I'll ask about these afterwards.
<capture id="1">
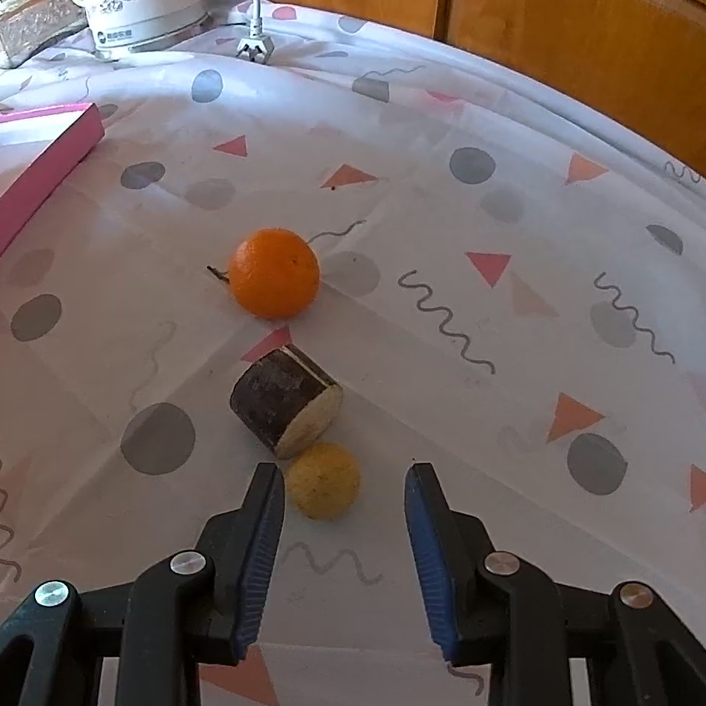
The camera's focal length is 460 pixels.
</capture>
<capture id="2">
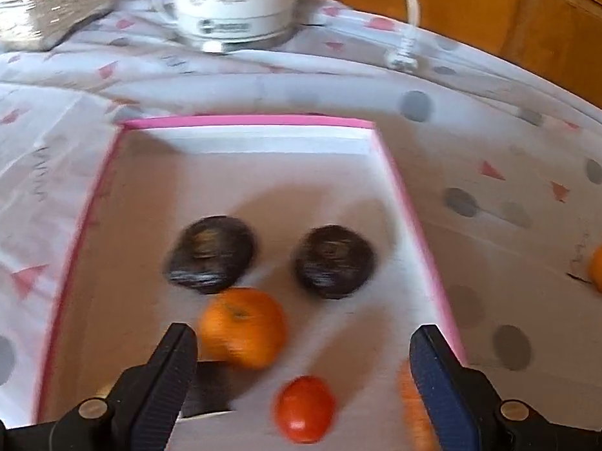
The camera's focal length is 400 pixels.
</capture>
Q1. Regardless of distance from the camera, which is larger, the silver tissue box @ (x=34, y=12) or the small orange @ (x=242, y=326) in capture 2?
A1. the silver tissue box

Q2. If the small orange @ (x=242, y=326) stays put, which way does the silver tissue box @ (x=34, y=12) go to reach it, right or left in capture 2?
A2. right

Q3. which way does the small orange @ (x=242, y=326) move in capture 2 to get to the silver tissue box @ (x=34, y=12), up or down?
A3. up

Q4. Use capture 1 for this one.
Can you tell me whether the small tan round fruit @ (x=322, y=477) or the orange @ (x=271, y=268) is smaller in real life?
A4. the small tan round fruit

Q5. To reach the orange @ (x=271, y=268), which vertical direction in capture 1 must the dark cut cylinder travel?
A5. up

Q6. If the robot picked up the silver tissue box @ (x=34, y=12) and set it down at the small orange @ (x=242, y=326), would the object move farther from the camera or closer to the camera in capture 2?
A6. closer

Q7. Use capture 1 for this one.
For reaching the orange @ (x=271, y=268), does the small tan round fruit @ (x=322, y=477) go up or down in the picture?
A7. up

